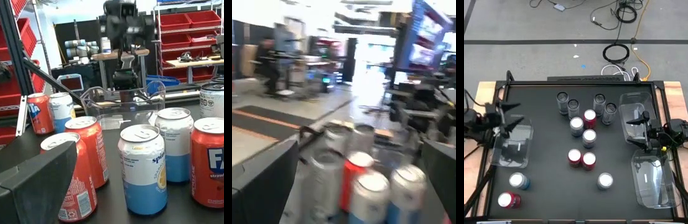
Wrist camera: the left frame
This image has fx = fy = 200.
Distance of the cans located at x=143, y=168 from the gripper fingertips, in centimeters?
16.2
